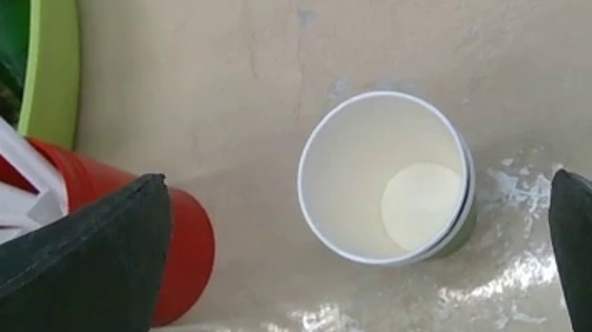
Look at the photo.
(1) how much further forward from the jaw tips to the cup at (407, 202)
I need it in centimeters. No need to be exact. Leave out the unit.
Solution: 16
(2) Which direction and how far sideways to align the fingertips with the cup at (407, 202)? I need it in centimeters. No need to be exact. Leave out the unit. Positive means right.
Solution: +3
